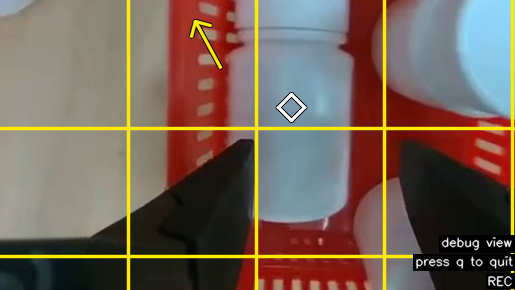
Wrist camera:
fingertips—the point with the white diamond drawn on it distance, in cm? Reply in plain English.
Measured from the fingertips, the point with the white diamond drawn on it is 2.0cm away.

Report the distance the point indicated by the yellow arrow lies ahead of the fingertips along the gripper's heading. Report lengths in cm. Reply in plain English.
Looking down the gripper's axis, the fingertips are behind the point indicated by the yellow arrow by 0.6cm.

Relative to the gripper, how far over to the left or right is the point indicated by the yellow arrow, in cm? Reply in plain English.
To be in line with the point indicated by the yellow arrow, the fingertips should slide 3.7cm left.

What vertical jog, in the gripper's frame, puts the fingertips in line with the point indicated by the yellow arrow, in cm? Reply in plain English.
In the wrist view, the vertical jog that puts the tool tip in line with the point indicated by the yellow arrow is 3.7cm up.

